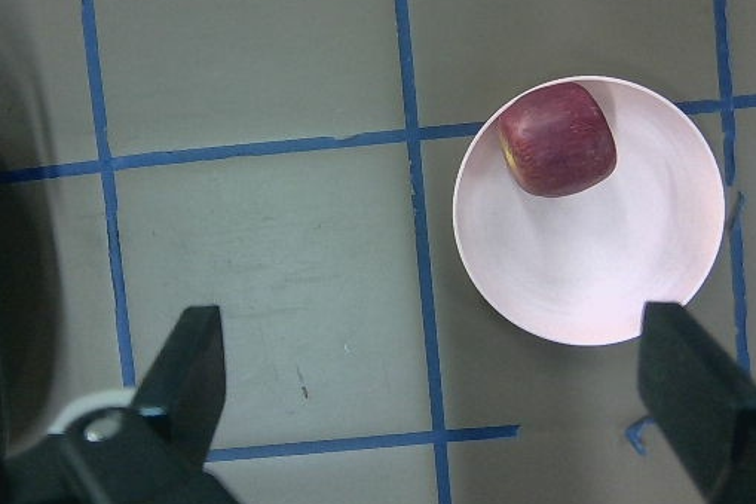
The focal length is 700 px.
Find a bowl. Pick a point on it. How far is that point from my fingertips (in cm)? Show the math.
Where the fingertips would meet: pixel (430, 322), depth ≈ 15.9 cm
Bowl: pixel (571, 266), depth ≈ 52.6 cm
Ahead = object depth - fingertip depth = 52.6 - 15.9 = 36.7 cm
Right of the fingertips ≈ 13.3 cm
Down from the fingertips ≈ 4.7 cm
Total distance = sqrt(ahead^2 + right^2 + down^2) = sqrt(36.7^2 + 13.3^2 + 4.7^2) = 39.3 cm
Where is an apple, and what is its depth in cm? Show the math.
Pixel: (557, 144)
Edges: (539, 88), (574, 194)
Span in the image = sqrt((574 - 539)^2 + (194 - 88)^2) = 112 px
Real span ≈ 7.5 cm
Depth = focal length * real span / span in the image = 700 * 7.5 / 112 = 46.9 cm
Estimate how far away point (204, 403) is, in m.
0.130
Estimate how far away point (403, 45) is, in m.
0.525
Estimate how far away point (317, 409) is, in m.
0.540
